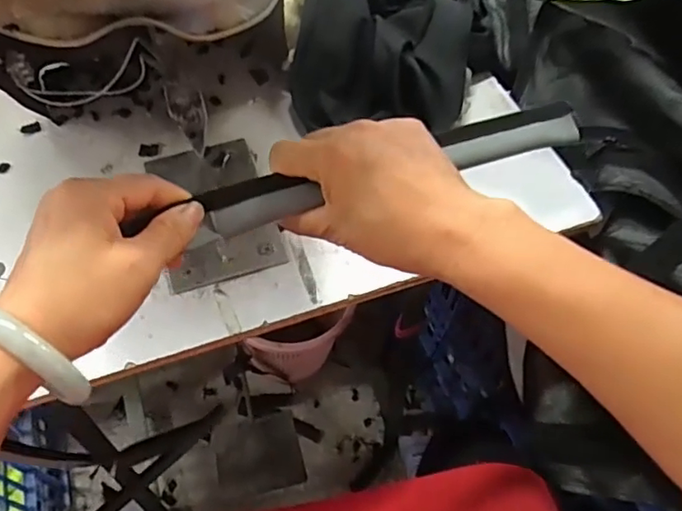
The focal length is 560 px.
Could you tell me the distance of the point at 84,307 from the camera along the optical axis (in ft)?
0.824

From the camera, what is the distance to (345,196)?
30.3 centimetres

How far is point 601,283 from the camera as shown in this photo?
0.919ft

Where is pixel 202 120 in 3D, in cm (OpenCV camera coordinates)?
(-8.2, -7.9, 32.7)

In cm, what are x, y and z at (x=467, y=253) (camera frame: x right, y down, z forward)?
(6.3, -0.1, 29.0)

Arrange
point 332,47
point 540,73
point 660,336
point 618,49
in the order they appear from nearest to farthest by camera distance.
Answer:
point 660,336
point 618,49
point 332,47
point 540,73

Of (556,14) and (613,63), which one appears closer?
(613,63)

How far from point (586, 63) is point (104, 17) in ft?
1.337

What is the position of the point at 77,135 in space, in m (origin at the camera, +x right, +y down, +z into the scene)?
(-0.247, -0.113, 0.513)

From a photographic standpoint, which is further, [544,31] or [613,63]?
[544,31]

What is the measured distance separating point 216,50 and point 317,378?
2.297ft

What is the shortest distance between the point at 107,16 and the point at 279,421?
66.8 cm

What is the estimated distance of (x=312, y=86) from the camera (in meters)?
0.520

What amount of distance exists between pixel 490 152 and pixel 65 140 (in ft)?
1.255

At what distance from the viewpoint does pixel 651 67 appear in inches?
17.78

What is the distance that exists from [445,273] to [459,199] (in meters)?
0.039

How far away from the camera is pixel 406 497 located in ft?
1.802

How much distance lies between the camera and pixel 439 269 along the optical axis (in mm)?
298

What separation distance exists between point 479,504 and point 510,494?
0.028 meters

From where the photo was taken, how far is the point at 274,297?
0.432 metres

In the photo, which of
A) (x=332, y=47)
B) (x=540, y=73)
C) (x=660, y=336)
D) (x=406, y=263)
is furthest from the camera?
(x=540, y=73)

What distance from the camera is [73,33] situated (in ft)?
0.978

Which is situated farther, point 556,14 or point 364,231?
point 556,14
